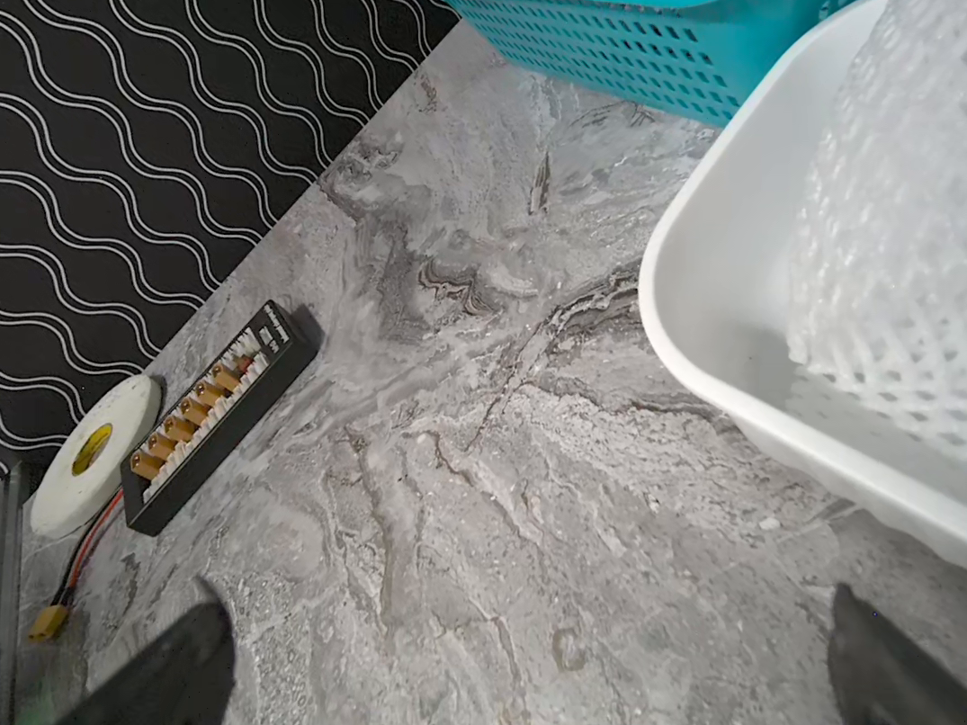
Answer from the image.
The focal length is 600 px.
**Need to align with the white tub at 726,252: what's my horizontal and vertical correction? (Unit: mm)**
Right by 63 millimetres, then up by 9 millimetres.

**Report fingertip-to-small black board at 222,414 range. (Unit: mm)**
336 millimetres.

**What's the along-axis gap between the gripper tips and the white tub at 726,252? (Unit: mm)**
126 millimetres.

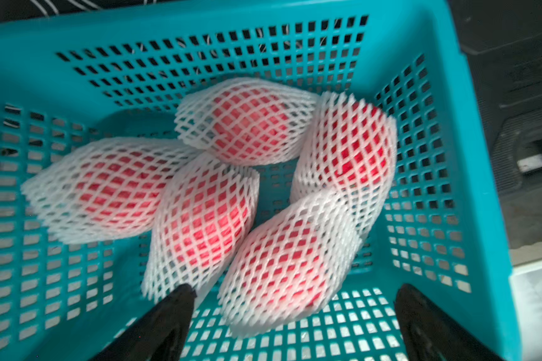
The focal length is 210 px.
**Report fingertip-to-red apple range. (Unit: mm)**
102 millimetres.

